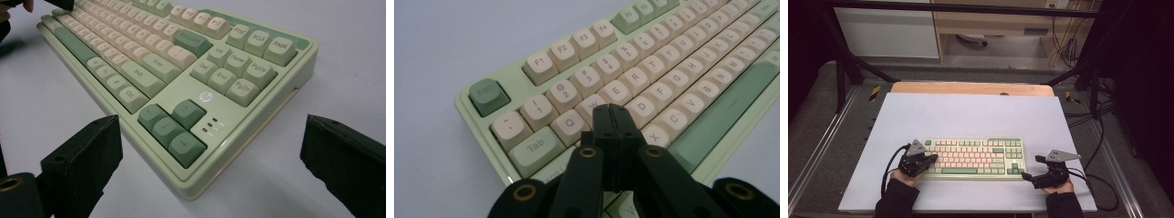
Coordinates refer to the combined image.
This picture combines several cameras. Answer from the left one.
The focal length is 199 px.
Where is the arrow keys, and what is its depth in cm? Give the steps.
Location: (170, 130)
Opposite edges: (158, 140), (174, 121)
Size in pixels = √((174 − 158)² + (140 − 121)²) = 25 px
Real size ≈ 1.6 cm
Distance = focal length × real size ÷ size in pixels = 199 × 1.6 ÷ 25 = 12.7 cm
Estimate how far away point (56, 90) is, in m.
0.23
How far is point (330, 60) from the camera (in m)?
0.18
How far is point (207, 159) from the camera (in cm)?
12.1
